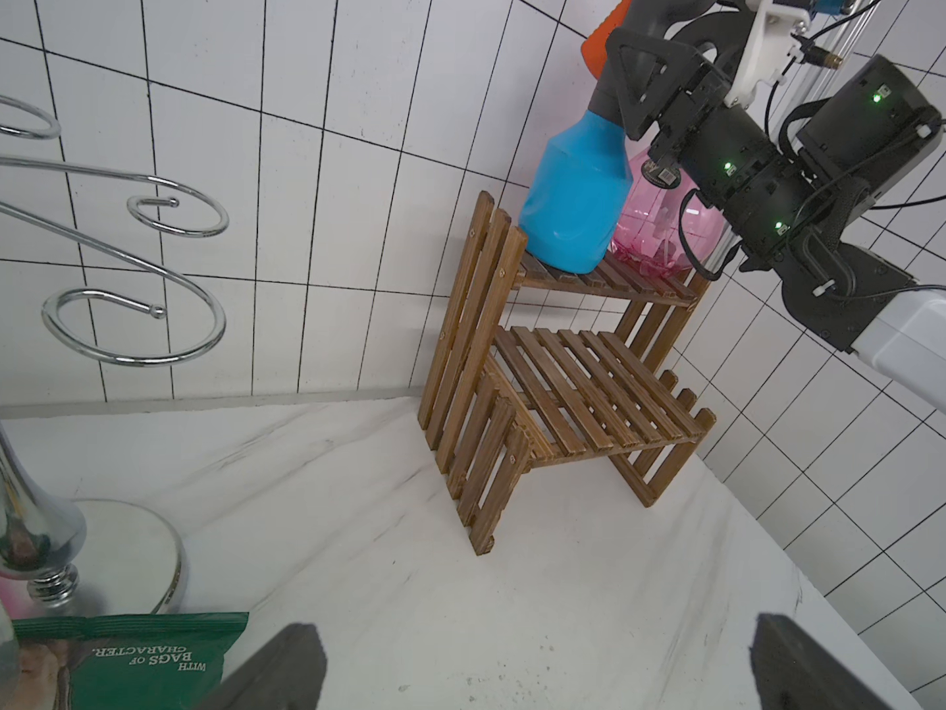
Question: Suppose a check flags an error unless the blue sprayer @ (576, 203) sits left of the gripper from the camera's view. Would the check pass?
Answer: no

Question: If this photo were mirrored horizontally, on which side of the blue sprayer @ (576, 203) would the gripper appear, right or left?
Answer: right

